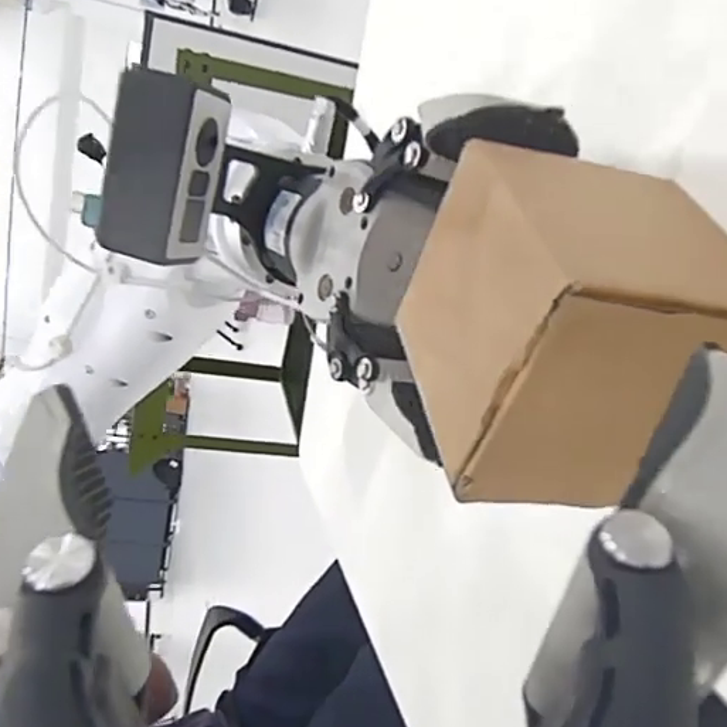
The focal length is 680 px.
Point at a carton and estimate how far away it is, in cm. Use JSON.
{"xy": [588, 336], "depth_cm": 17.4}
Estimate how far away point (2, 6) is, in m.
6.087
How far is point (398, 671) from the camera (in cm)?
44.8
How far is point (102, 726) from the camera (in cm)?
6.8
